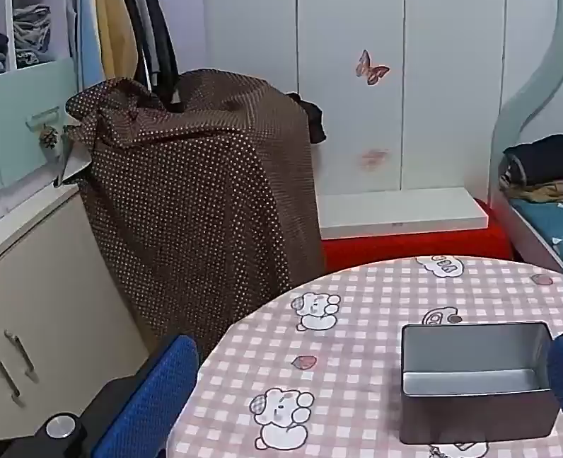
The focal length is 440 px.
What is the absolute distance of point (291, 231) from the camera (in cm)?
106.0

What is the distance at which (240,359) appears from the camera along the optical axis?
0.480m

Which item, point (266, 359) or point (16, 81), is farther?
point (16, 81)

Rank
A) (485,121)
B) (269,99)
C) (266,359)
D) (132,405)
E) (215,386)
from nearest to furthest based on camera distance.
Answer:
(132,405), (215,386), (266,359), (269,99), (485,121)

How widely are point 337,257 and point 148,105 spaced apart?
0.789 meters

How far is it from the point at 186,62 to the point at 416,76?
0.859 m

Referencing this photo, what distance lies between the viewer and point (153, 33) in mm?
1299

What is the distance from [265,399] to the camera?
16.50 inches

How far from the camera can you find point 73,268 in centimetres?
93.6

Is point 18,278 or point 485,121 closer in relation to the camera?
point 18,278

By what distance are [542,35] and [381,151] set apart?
0.808 meters

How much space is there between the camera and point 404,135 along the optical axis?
159.7cm

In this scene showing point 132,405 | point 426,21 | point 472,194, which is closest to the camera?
point 132,405

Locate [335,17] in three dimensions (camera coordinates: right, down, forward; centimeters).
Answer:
(16.9, -76.3, 143.4)

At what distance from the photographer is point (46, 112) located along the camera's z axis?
0.934 meters

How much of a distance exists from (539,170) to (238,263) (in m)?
1.095

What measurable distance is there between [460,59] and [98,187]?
4.285 feet

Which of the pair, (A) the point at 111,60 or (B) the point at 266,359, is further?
(A) the point at 111,60

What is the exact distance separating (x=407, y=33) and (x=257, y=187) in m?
0.936

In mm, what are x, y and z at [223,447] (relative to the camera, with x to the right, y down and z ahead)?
(-62, 201, 367)

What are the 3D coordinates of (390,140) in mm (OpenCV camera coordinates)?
(415, -341, 1610)

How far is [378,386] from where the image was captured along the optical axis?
1.355 feet

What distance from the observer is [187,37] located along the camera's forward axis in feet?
4.775
